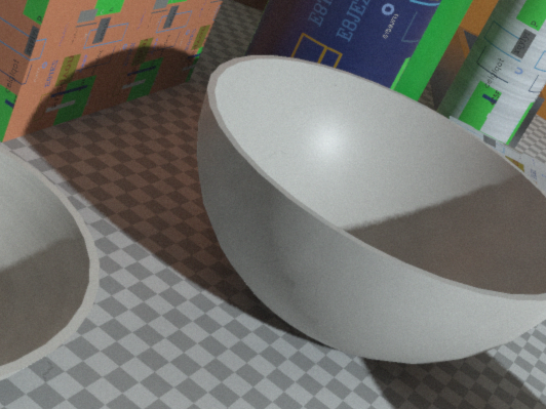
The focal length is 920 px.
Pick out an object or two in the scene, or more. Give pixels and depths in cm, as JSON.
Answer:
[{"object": "bowl", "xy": [384, 201], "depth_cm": 42.8}, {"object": "can", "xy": [521, 43], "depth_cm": 55.8}]

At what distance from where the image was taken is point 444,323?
297 mm

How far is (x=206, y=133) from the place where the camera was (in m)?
0.32

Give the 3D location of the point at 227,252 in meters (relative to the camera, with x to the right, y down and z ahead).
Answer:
(-0.017, 0.017, 0.334)

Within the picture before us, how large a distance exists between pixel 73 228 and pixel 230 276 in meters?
0.09

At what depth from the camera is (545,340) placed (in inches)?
16.87

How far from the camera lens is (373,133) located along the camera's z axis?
0.43 m

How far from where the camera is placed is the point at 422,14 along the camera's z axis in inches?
17.48

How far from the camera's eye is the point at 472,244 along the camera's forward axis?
16.09 inches

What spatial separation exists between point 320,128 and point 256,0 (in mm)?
276

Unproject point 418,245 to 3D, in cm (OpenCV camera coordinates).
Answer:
(6.7, 1.9, 41.8)

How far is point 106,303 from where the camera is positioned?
318mm

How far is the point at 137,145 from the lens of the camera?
16.65 inches
